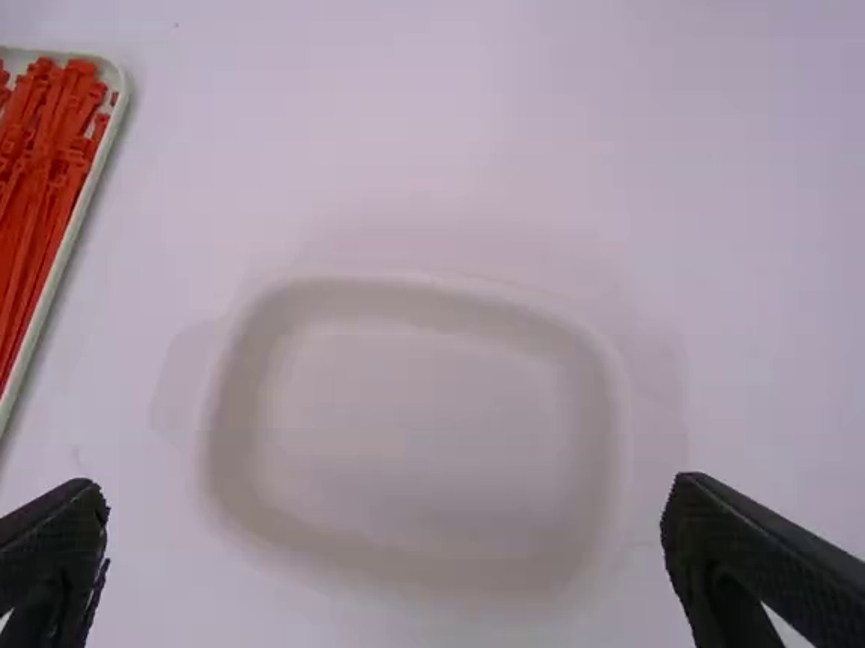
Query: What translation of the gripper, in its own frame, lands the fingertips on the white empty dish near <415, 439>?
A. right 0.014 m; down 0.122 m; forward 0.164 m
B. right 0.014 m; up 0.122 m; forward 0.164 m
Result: A
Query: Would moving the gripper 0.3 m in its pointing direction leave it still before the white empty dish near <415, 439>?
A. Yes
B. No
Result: B
